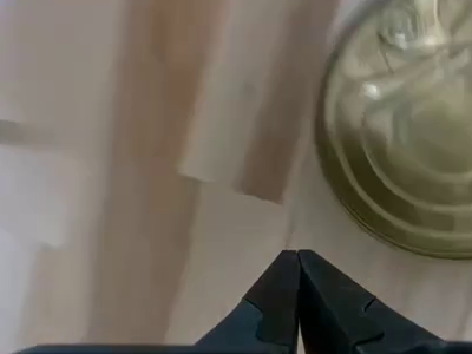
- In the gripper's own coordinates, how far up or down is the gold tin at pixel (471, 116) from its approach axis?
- 0.038 m up.
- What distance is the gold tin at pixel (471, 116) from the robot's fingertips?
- Approximately 0.087 m.
